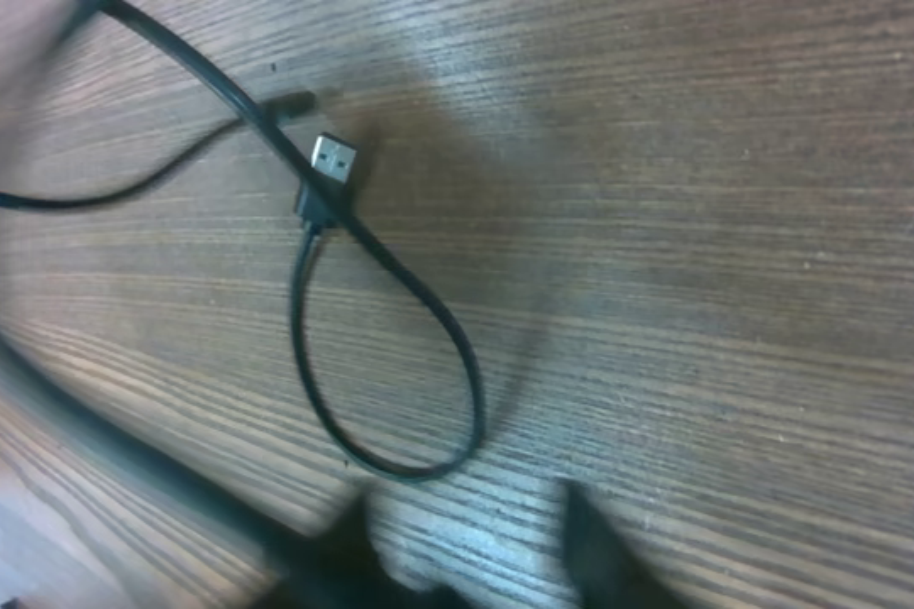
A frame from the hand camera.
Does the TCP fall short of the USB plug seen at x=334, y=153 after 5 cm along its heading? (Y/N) Y
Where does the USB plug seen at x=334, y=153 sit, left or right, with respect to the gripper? left
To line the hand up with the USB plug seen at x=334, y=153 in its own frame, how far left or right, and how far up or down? 4.7 cm left; 4.1 cm up
